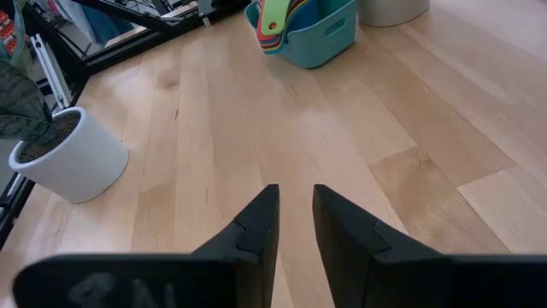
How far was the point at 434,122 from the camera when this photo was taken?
0.807 feet

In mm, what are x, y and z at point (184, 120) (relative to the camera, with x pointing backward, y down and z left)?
(-378, -47, 119)

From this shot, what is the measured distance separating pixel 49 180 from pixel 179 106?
18.0 centimetres

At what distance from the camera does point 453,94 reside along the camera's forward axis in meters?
0.260

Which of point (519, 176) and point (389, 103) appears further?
point (389, 103)

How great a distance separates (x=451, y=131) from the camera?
235mm

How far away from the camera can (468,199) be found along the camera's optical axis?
194mm

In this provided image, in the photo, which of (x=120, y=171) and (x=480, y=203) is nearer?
(x=480, y=203)

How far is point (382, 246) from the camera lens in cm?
6.1

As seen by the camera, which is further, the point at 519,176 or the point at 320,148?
the point at 320,148

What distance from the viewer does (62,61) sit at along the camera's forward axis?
58.8 cm

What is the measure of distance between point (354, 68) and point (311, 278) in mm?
247

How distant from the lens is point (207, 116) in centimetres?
36.7

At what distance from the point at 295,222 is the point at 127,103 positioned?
1.265ft

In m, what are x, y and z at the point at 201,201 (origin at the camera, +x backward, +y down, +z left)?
(-0.274, 0.046, 0.069)

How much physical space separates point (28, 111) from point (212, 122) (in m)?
0.186

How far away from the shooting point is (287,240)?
21.8cm
